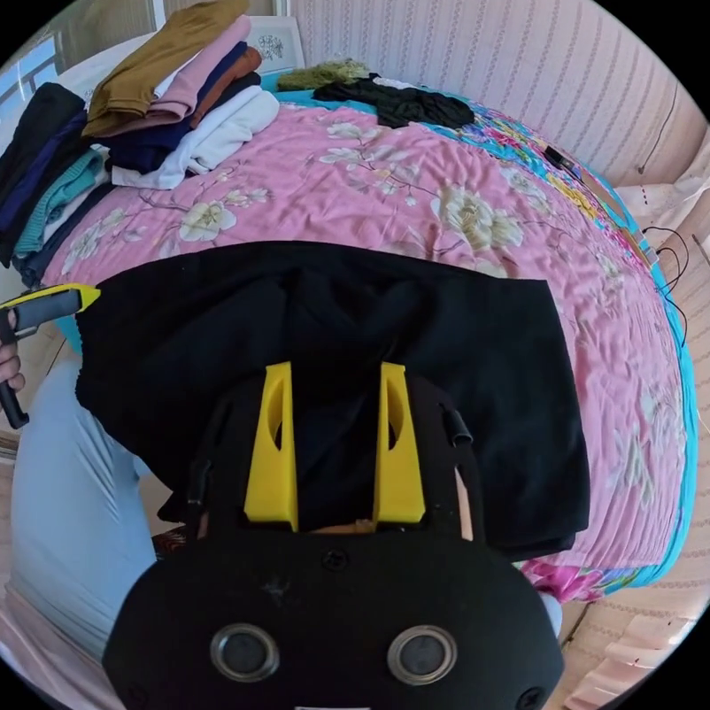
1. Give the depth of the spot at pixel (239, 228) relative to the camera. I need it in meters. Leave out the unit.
0.208
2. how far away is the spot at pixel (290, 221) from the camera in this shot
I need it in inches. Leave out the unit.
8.6
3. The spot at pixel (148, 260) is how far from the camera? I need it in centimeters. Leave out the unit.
19.6
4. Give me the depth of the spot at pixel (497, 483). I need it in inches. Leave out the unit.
5.1
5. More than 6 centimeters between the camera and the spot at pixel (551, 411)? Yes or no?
Yes
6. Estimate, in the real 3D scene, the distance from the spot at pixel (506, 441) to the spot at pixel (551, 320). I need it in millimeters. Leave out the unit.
115
